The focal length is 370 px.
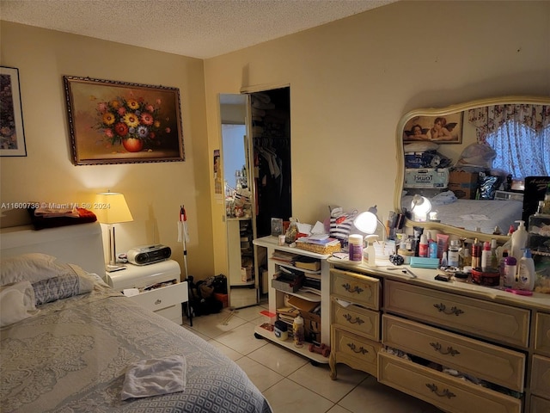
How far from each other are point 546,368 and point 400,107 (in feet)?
5.34

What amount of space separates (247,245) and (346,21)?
84.1 inches

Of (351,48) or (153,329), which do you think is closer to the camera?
(153,329)

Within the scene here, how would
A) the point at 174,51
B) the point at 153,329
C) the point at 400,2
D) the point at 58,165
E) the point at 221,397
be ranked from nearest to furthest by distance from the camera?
1. the point at 221,397
2. the point at 153,329
3. the point at 400,2
4. the point at 58,165
5. the point at 174,51

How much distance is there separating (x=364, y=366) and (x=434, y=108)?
1633 mm

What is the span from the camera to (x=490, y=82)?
2084 mm

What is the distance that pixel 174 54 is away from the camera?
11.4 feet

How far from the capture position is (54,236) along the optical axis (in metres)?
2.66

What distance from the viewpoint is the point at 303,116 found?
303cm

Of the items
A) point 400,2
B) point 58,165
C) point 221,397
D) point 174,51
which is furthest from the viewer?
point 174,51

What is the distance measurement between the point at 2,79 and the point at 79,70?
20.9 inches

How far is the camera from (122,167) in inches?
126

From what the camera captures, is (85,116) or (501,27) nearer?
(501,27)

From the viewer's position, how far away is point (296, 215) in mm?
3236

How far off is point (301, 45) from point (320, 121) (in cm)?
63

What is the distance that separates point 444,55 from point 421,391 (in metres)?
1.94

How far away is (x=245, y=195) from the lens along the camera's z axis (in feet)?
11.8

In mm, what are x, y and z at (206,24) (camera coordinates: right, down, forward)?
(-499, -1327, 2717)

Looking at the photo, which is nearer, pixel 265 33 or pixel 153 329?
pixel 153 329

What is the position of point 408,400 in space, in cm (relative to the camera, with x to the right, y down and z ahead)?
(81, 117, 225)

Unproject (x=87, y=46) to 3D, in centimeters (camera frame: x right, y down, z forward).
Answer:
(-148, -126, 294)

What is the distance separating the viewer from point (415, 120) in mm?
2354

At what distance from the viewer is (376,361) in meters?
2.23
